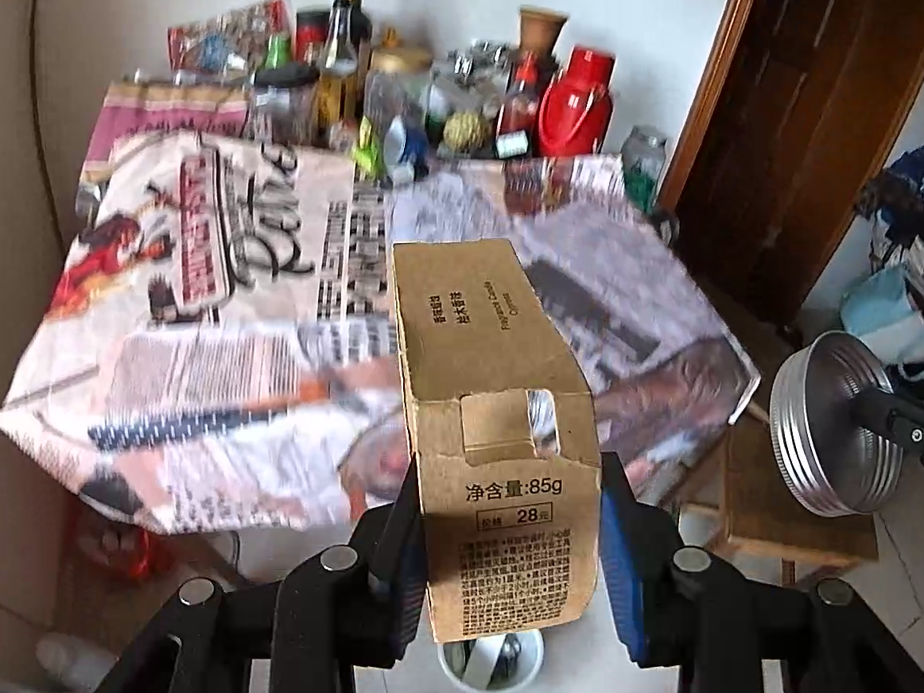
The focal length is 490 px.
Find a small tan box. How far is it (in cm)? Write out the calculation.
Location: (509, 476)
Endpoints: (410, 444), (594, 422)
Size in pixels = sqrt((594 - 410)^2 + (444 - 422)^2) = 185 px
Real size ≈ 3.9 cm
Depth = focal length * real size / size in pixels = 490 * 3.9 / 185 = 10.3 cm
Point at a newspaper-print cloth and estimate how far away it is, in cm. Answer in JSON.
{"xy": [208, 375], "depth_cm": 36.2}
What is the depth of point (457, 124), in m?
0.686
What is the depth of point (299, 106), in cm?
54.6
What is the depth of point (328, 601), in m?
0.064
